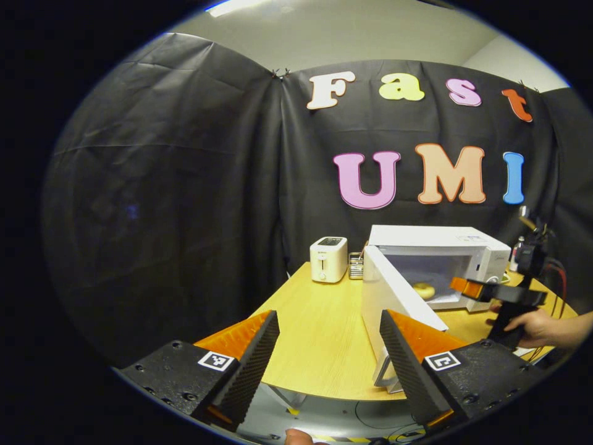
[INFO] measured depth of the wooden table at <319, 327>: 19.2 in.
[INFO] the small metal rack at <356, 266> distance from viewpoint: 31.8 in.
[INFO] the white toaster at <328, 259> vs the point at <313, 215> nearer: The white toaster at <328, 259>.
[INFO] the point at <290, 228> behind the point at <359, 118> (depth): 9.8 in.
[INFO] the white microwave at <438, 253> to the wooden table at <319, 327> dist: 16.0 in.
[INFO] the small metal rack at <356, 266> ↔ the white toaster at <328, 259> distance: 6.3 in.
[INFO] proximity winner the point at <231, 124> vs the white microwave at <438, 253>: The white microwave at <438, 253>.
[INFO] line length the point at <231, 124> to the point at <252, 146>: 6.9 in.
